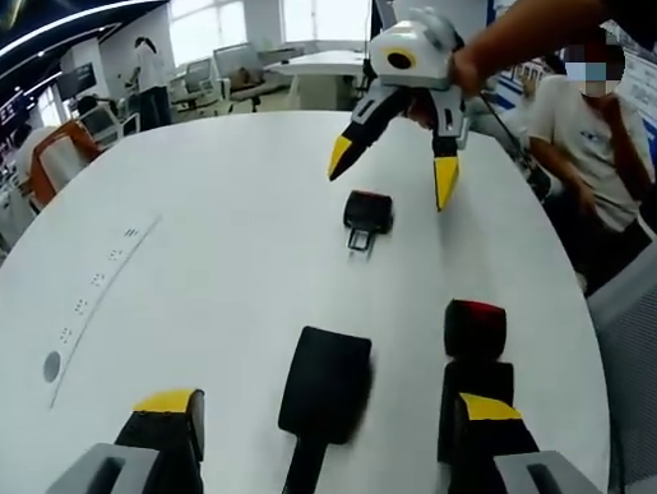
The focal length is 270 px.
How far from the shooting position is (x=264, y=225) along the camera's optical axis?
12.17 inches

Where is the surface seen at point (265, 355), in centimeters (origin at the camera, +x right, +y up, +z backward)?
(-4.9, -8.4, -19.6)

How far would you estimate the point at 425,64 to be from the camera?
20.0cm

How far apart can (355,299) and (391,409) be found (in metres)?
0.100

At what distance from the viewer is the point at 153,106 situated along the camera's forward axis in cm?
227.9

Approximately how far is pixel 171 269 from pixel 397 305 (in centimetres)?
23.8

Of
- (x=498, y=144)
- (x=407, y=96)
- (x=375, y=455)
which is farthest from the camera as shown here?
(x=498, y=144)

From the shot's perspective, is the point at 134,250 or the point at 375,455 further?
the point at 134,250

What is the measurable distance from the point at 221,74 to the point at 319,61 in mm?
1196

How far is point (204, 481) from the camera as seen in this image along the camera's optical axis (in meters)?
0.119

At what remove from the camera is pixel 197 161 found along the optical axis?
459 millimetres

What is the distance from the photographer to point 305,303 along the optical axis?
23.1cm

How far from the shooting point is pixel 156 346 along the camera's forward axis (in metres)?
0.197

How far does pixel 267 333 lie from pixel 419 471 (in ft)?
0.524

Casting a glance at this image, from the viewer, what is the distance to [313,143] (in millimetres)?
474

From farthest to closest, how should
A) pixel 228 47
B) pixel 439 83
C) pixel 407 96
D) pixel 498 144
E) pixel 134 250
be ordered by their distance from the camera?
1. pixel 228 47
2. pixel 498 144
3. pixel 134 250
4. pixel 407 96
5. pixel 439 83

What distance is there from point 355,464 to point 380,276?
0.541ft

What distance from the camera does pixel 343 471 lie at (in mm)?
132

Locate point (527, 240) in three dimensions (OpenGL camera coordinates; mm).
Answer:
(261, 15, -287)

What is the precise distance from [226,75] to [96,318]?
2.823 metres

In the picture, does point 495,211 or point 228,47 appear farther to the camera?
point 228,47

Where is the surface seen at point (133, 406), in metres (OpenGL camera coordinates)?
(-0.164, -0.129, -0.153)

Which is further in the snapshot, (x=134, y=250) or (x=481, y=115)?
(x=481, y=115)
